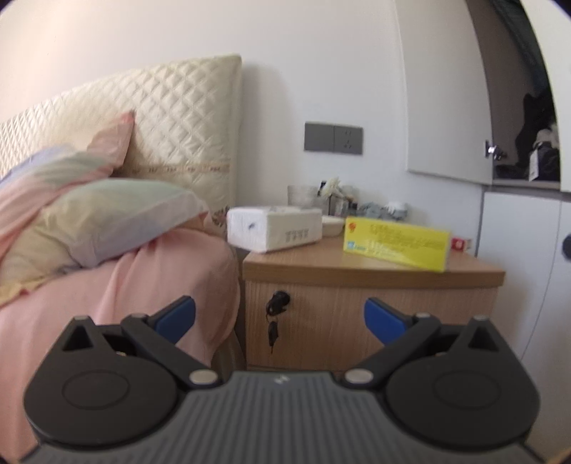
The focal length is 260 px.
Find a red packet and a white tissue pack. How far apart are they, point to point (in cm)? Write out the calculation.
Red packet: pixel (460, 245), depth: about 43.2 cm
White tissue pack: pixel (275, 230), depth: about 36.1 cm
Gap in the image plane: about 35.7 cm
Depth gap = 43.2 - 36.1 = 7.1 cm
Straight-line distance = sqrt(gap in the image plane^2 + depth gap^2) = sqrt(35.7^2 + 7.1^2) = 36.4 cm
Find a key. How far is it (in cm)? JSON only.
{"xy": [277, 307], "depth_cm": 31.5}
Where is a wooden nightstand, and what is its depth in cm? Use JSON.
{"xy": [370, 268], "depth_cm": 31.4}
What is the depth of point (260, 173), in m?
0.743
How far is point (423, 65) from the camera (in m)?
0.626
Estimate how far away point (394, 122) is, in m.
0.697
